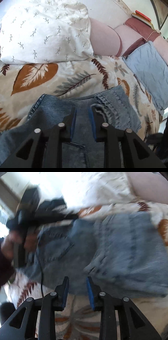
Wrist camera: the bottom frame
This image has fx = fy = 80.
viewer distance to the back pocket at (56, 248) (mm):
214
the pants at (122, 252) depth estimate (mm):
150
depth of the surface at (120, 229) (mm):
182
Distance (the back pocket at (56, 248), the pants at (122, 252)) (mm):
169
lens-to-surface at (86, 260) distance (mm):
174
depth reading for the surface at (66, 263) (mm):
182
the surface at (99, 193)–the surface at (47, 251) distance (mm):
326
